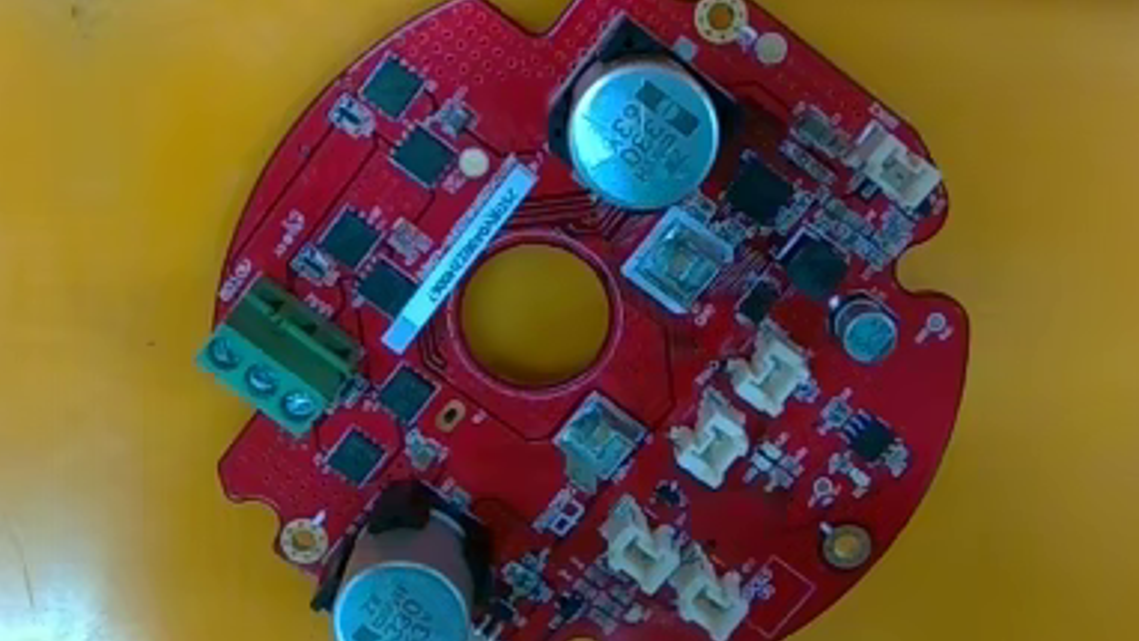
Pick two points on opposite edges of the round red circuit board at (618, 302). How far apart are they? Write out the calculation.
Real size ≈ 7.4 cm
Edges: (449, 511), (819, 55)
Apparent size = √((819 - 449)² + (511 - 55)²) = 587 px
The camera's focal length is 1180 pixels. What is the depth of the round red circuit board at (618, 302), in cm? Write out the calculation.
Depth = focal length · real size / apparent size = 1180 · 7.4 / 587 = 14.9 cm
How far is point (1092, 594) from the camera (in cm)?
17.4
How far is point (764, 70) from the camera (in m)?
0.140
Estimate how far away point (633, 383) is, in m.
0.148
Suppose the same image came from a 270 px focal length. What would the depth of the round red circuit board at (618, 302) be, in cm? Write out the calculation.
Depth = focal length · real size / apparent size = 270 · 7.4 / 587 = 3.4 cm
